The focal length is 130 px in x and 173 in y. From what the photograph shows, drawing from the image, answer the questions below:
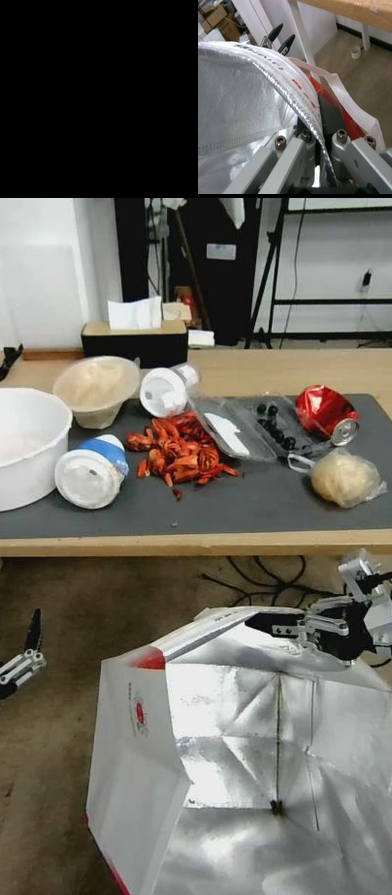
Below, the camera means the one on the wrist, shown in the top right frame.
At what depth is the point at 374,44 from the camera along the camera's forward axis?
1.100 metres

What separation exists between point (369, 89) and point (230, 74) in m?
0.988

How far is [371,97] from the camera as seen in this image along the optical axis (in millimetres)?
889

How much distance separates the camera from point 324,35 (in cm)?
141.5

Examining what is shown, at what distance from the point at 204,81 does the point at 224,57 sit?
2.16 inches

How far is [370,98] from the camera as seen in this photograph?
2.922 feet

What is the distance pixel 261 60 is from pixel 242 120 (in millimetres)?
106

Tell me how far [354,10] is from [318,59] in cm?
121.8

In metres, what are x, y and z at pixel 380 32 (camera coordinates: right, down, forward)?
(0.692, -0.395, 1.003)

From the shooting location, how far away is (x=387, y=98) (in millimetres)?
828

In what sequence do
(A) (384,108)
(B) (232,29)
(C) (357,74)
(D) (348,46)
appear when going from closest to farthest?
(A) (384,108), (C) (357,74), (D) (348,46), (B) (232,29)

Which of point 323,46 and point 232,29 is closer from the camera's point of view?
point 323,46

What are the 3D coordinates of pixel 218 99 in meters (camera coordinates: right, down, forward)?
(-0.103, 0.003, 0.184)

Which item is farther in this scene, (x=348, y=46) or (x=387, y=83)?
(x=348, y=46)

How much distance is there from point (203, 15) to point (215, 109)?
365.7cm

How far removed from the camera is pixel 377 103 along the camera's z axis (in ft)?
2.788

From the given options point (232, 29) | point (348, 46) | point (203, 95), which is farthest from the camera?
point (232, 29)

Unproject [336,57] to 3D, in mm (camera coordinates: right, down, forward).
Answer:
(415, -296, 1268)

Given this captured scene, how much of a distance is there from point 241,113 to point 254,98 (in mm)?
25

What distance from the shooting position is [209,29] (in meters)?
2.898

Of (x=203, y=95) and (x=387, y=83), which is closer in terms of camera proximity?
(x=203, y=95)

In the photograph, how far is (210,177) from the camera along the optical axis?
18.5cm

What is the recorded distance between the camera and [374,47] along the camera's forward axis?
108.7 cm
